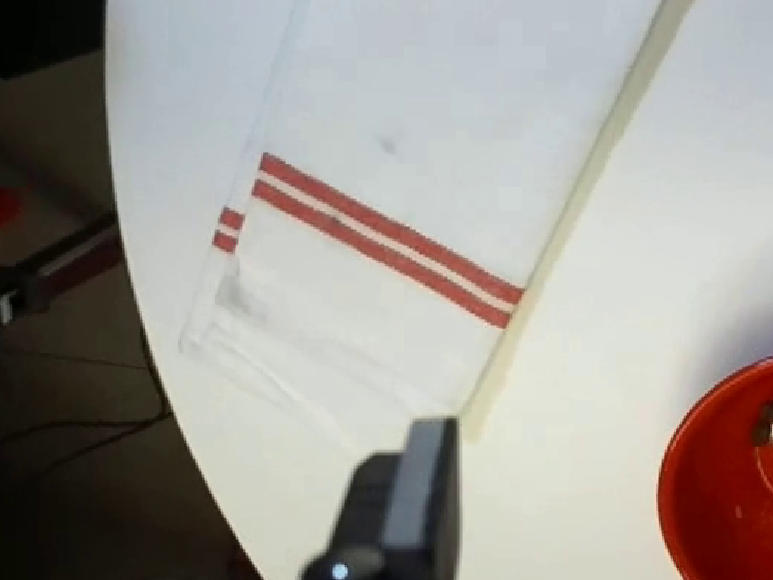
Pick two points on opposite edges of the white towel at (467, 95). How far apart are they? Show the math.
Real span ≈ 14.5 cm
Edges: (294, 16), (589, 152)
Apparent span = √((589 − 294)² + (152 − 16)²) = 325 px
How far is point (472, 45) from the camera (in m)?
0.47
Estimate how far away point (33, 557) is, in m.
2.07
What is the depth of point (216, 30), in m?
0.51
